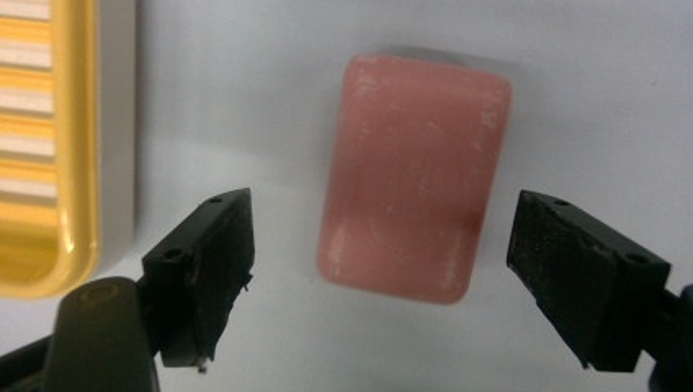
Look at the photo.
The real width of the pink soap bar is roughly 5 cm.
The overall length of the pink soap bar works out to 7 cm.
